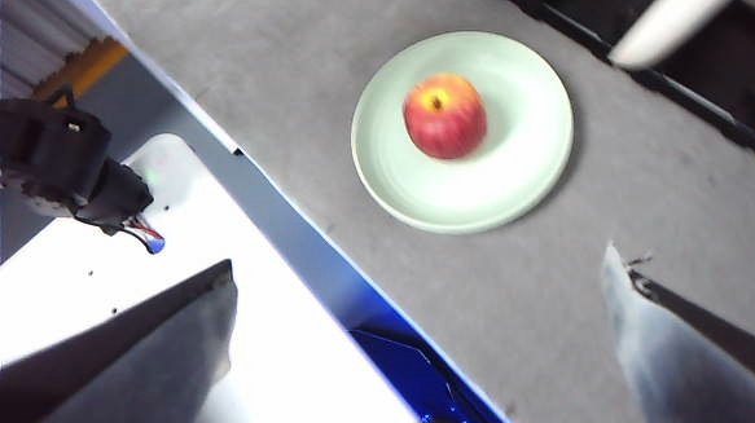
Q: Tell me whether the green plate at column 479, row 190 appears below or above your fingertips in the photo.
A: above
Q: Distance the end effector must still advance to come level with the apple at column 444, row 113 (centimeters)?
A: 34.9 cm
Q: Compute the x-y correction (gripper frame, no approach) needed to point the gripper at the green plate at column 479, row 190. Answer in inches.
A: right by 2.0 in and down by 5.5 in
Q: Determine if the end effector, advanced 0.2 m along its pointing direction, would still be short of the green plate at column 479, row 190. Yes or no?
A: yes
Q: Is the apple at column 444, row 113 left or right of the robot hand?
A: right
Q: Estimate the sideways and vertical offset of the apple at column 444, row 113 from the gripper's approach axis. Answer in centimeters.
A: right by 1.8 cm and down by 6.4 cm
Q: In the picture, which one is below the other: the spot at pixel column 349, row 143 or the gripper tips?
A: the gripper tips
